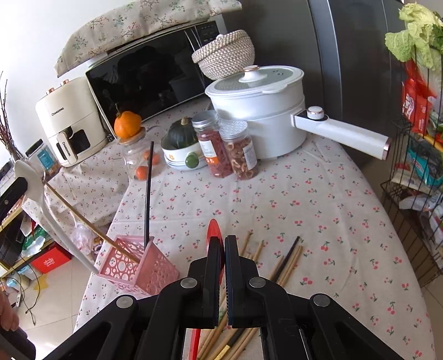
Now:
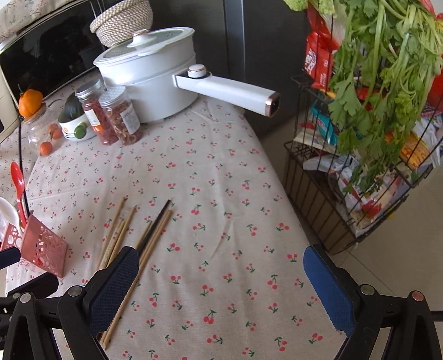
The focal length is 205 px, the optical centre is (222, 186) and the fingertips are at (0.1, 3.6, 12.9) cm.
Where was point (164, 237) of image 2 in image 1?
[297, 271]
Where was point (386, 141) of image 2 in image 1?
out of view
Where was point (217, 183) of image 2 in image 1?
[341, 221]
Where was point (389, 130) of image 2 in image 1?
out of view
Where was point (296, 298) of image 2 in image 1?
[406, 321]
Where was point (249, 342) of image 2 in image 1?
out of view
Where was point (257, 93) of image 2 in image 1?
[375, 138]
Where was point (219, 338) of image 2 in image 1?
out of view
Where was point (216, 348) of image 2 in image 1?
out of view
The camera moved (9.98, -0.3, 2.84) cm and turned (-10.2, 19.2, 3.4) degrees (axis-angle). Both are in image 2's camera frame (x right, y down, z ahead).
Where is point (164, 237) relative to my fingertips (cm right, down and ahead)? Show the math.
In image 1: (297, 271)
Lens distortion: too large to triangulate
Estimated depth: about 27.7 cm
Right of the camera: about -8.2 cm
Down from the camera: about 7.2 cm
From the fingertips = (right, down, depth) - fingertips = (-8.2, 7.2, 27.7) - (0.1, 3.6, 12.9) = (-8.3, 3.6, 14.8) cm
Is that point where the fingertips would close? no
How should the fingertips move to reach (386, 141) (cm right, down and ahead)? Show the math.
In image 1: out of view, so can't triangulate
Estimated depth: about 17.6 cm
Right of the camera: about 19.1 cm
Down from the camera: about -5.2 cm
From the fingertips = (right, down, depth) - fingertips = (19.1, -5.2, 17.6) - (0.1, 3.6, 12.9) = (19.0, -8.8, 4.7) cm
Is that point where the fingertips would close? no
